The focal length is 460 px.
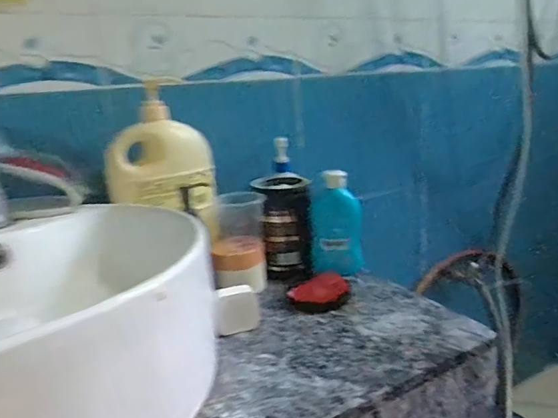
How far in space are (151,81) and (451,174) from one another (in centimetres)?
80.9

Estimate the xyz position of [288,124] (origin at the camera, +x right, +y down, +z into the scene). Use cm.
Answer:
(2.0, -16.9, 92.1)

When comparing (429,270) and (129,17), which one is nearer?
(129,17)

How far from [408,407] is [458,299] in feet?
2.501

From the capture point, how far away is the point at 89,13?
2.165ft

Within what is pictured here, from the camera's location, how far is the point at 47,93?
64.0cm

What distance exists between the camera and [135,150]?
0.641m

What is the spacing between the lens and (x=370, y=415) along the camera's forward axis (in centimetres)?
42.6

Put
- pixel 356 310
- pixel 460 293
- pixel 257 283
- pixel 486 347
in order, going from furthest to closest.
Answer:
pixel 460 293 > pixel 257 283 > pixel 356 310 > pixel 486 347

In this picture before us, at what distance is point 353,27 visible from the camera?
88.3cm

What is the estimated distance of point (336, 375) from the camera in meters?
0.460

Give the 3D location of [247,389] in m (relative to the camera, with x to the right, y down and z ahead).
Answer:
(-0.031, 0.177, 0.450)

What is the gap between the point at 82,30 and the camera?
0.664 meters

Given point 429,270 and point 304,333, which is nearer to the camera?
point 304,333

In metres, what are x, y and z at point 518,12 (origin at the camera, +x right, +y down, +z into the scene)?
(0.526, -0.431, 0.993)

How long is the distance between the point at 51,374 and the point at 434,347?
0.374 m

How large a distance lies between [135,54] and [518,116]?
2.563ft

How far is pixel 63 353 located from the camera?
1.258 ft

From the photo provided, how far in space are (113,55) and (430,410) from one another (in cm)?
63.0

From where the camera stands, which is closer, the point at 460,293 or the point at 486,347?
the point at 486,347

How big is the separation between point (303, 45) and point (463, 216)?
61.4 centimetres

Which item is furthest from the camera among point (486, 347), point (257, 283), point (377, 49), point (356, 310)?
point (377, 49)

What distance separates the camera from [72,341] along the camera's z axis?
0.387 m
